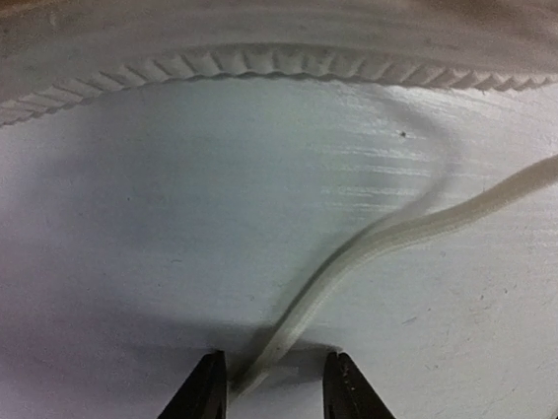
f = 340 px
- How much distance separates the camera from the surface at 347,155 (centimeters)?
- 7.4 cm from the camera.
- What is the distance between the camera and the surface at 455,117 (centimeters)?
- It's 7.1 cm away.
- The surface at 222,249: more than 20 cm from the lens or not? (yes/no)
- No.
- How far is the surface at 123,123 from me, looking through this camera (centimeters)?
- It's 7.0 cm away.
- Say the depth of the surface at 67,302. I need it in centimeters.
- Close to 8.8 cm.
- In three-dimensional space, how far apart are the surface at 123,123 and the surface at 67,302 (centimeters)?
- 6.0 cm or so.
